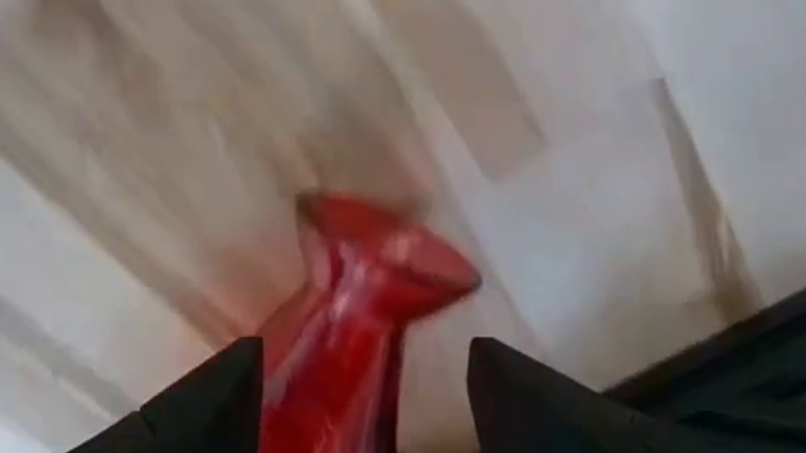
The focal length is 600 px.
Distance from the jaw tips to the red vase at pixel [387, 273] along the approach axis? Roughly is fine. The red vase at pixel [387, 273]: 3 cm.
